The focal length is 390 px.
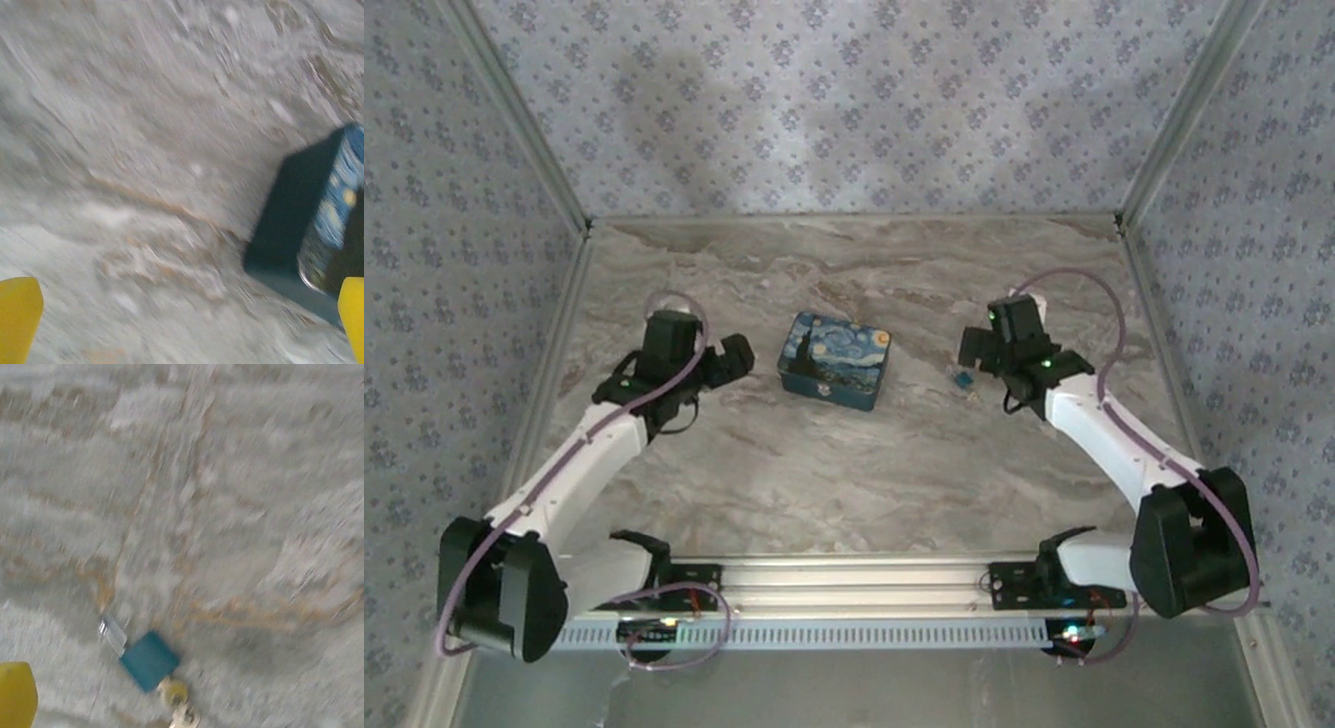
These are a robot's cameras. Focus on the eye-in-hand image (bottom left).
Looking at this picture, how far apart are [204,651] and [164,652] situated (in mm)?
22

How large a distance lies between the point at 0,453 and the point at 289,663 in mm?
231

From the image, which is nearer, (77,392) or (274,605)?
(274,605)

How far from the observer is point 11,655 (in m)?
0.233

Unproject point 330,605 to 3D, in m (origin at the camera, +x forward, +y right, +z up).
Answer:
(0.211, 0.084, -0.034)

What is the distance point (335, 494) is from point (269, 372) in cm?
9.9

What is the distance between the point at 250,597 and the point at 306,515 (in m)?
0.061

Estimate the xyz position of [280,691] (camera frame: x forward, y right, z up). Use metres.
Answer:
(0.204, 0.053, -0.079)

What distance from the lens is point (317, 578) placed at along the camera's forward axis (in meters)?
0.216

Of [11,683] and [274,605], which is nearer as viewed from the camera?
[11,683]

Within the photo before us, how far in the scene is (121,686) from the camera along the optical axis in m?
0.219

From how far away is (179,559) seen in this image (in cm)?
23.2

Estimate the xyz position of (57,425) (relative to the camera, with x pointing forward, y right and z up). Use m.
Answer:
(0.270, -0.085, 0.083)

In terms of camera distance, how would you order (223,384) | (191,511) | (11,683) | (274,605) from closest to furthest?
(11,683), (274,605), (191,511), (223,384)

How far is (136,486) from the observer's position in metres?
0.249

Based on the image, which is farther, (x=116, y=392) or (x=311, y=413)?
(x=116, y=392)

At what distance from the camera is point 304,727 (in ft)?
0.649

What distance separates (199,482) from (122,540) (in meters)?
0.060

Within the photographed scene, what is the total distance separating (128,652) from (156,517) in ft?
0.268

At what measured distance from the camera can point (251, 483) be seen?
0.237m

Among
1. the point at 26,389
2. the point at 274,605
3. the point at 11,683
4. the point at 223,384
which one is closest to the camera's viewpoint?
the point at 11,683

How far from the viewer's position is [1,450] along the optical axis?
27.1cm

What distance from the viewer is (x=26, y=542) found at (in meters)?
0.251
